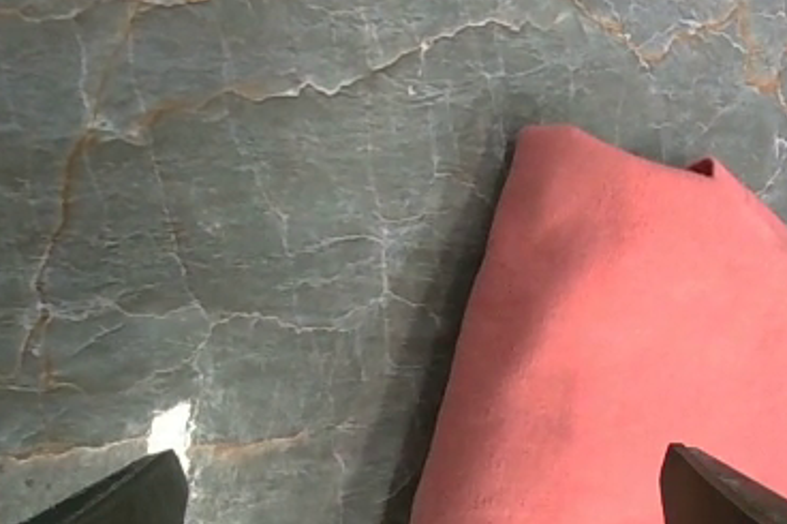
The forward distance from the fingertips along the approach axis to the pink cloth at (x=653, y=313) is 0.05 m.
For alignment with the pink cloth, the direction of travel is right.
